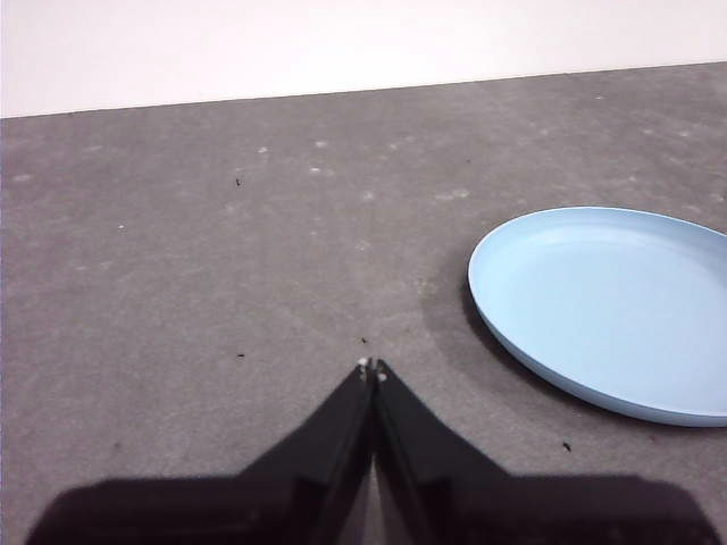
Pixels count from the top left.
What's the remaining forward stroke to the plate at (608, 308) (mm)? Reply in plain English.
Looking down the gripper's axis, the fingertips are behind the plate at (608, 308) by 184 mm.
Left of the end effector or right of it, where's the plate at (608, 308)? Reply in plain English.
With respect to the fingers, the plate at (608, 308) is located on the right.
